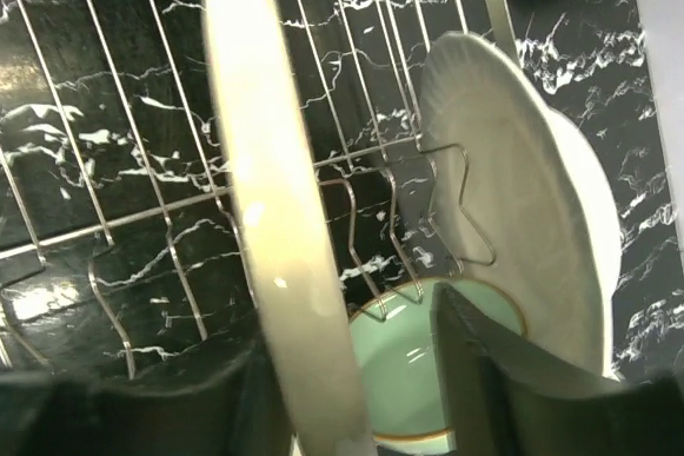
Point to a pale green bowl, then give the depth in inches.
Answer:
column 406, row 384, 10 inches
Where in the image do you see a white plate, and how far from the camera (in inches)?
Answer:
column 525, row 213, 9 inches
